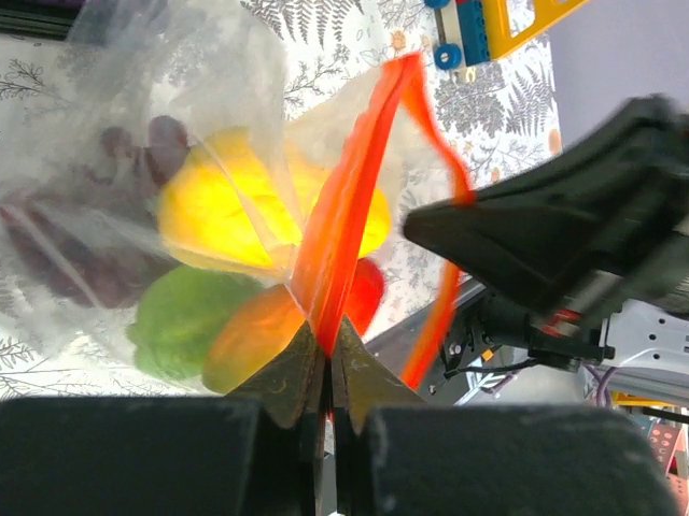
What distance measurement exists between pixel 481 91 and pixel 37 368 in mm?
541

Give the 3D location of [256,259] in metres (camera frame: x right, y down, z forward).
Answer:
(-0.042, 0.001, 0.220)

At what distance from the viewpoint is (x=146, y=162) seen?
30.8 centimetres

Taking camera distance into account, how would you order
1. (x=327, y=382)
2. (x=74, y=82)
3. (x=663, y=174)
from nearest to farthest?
(x=327, y=382), (x=663, y=174), (x=74, y=82)

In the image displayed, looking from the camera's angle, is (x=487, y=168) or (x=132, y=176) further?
(x=487, y=168)

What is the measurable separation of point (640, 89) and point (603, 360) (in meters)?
0.424

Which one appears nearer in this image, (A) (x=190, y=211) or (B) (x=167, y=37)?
(A) (x=190, y=211)

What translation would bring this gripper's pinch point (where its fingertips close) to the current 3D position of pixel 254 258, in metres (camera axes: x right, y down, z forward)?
(-0.038, -0.020, 0.071)

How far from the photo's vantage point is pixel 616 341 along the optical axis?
0.466m

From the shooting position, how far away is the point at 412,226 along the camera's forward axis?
245 mm

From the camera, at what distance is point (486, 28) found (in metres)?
0.493

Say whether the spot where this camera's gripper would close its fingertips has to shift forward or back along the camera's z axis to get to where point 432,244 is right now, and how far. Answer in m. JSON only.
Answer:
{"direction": "forward", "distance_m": 0.098}

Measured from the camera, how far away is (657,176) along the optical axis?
0.177 meters

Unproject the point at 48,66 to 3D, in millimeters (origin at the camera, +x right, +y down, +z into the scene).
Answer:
(-180, -117, 276)

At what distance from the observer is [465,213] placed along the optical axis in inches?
9.03

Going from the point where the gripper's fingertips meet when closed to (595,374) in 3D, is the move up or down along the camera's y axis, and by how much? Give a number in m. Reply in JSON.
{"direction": "down", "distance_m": 0.188}

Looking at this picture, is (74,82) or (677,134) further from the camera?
(74,82)

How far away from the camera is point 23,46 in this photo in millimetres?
267

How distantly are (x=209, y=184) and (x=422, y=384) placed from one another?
37.1 cm

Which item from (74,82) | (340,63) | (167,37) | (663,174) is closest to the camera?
(663,174)

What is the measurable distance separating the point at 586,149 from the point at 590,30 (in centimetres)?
59.7

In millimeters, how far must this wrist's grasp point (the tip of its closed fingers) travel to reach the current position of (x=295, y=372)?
57

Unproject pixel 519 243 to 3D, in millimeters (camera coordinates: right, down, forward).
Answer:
(83, -7, 223)

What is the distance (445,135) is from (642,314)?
27.3 cm

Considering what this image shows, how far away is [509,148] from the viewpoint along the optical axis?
2.038 ft

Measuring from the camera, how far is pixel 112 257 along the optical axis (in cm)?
29.7

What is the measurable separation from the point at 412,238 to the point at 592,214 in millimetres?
86
